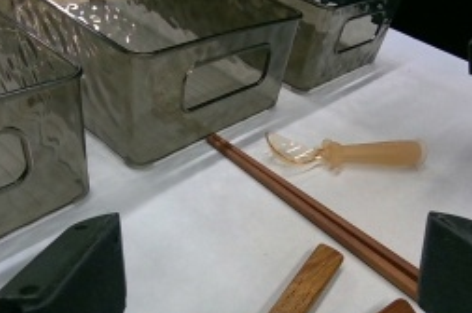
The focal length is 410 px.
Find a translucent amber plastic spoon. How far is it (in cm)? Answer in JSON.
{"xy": [398, 153], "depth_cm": 30.0}
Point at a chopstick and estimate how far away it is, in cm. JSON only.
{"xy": [387, 263], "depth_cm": 23.2}
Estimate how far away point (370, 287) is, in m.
0.220
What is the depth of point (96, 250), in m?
0.080
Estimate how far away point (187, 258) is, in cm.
21.4
